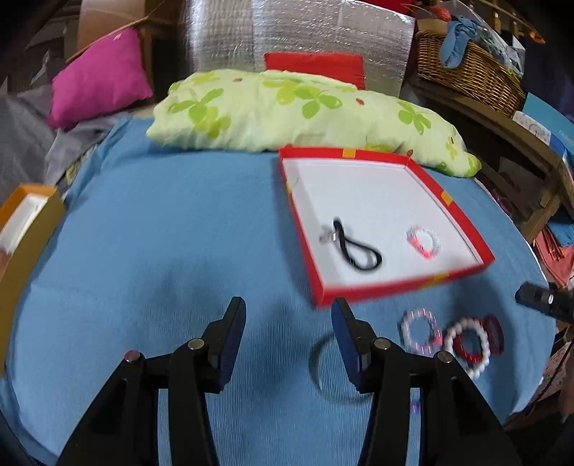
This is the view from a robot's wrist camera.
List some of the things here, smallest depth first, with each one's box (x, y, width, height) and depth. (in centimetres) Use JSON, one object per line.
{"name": "black hair tie", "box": [326, 218, 56, 53], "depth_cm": 22.6}
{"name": "red and white box", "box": [279, 147, 216, 159], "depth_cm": 29.7}
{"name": "green floral pillow", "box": [147, 69, 334, 108], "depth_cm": 32.3}
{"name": "red cushion", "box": [264, 52, 101, 37], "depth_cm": 65.9}

